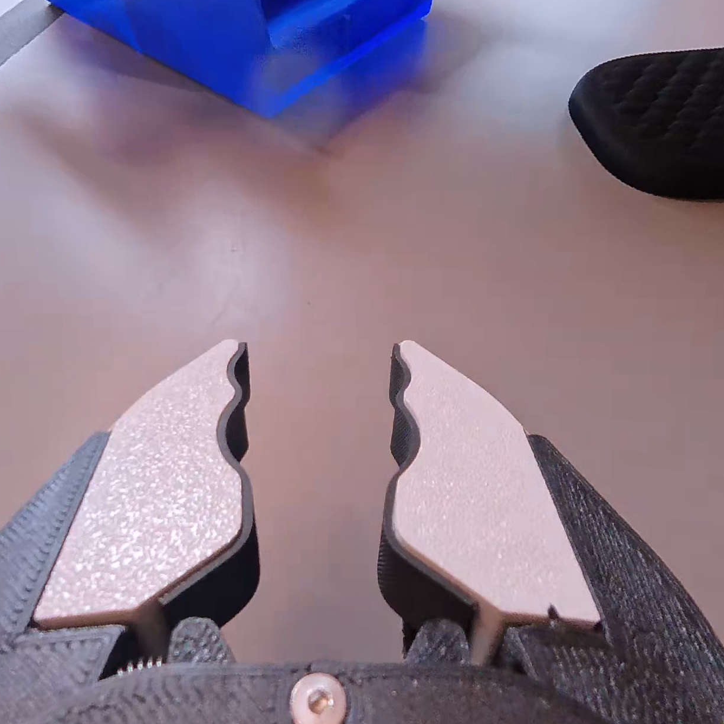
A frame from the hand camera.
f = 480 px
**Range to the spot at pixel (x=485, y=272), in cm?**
approx. 25.8 centimetres

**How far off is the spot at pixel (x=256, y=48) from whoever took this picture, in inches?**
approx. 10.7 inches

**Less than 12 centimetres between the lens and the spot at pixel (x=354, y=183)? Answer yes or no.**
no

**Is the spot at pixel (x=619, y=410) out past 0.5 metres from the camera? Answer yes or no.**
no

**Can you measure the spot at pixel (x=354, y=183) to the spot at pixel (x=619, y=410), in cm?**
approx. 18.8 centimetres

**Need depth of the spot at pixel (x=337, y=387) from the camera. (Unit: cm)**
approx. 21.5 centimetres

